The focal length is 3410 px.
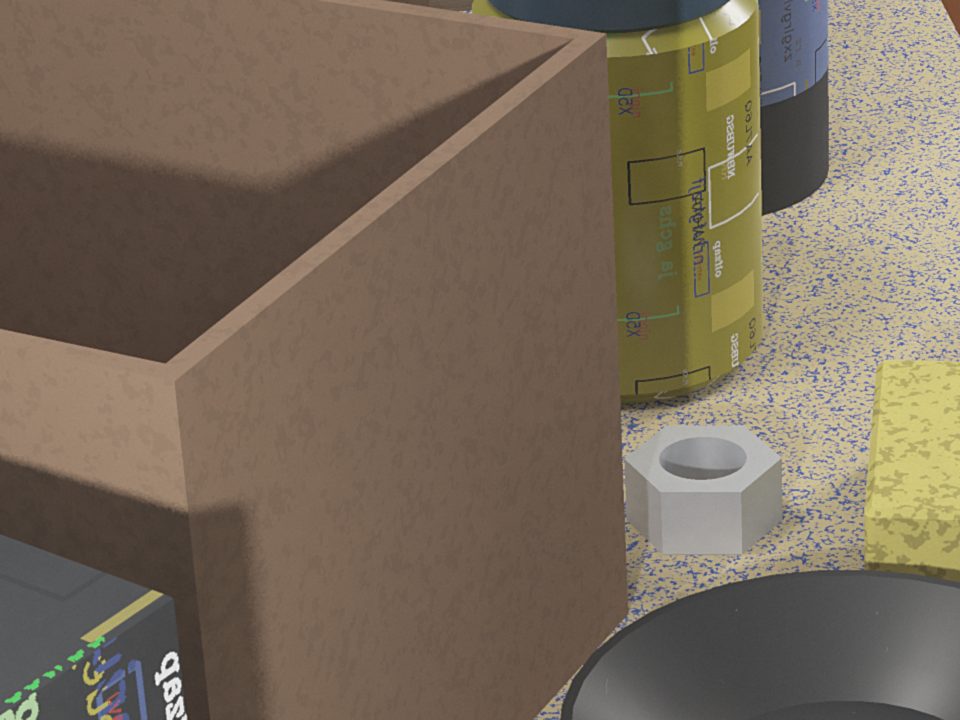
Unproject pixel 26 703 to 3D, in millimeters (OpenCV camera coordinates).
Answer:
(-81, 61, 607)

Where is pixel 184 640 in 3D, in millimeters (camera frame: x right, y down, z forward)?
(-63, 60, 728)

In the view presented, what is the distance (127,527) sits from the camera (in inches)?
28.42

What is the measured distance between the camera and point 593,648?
91.3cm

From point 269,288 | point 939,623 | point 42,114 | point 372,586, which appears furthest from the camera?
point 42,114

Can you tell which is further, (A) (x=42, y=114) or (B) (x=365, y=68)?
(A) (x=42, y=114)

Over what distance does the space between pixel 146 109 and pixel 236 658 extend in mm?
231

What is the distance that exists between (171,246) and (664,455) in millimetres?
152

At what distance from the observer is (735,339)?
1.04 meters

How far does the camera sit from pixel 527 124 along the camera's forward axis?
821 mm

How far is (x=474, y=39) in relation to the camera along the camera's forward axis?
864mm

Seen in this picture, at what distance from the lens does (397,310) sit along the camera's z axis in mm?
779

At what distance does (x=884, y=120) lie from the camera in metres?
1.22

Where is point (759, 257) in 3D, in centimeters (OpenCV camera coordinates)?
(8.5, -3.1, 104.3)

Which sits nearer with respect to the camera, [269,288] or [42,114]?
[269,288]

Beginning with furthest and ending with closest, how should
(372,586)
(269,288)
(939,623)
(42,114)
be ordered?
(42,114) → (939,623) → (372,586) → (269,288)

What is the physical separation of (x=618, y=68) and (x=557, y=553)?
16.8 centimetres

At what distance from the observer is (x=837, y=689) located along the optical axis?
0.88m

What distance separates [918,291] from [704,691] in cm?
25.7

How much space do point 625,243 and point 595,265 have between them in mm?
137

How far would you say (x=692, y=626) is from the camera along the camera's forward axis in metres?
0.88

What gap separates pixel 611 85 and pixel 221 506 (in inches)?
11.68
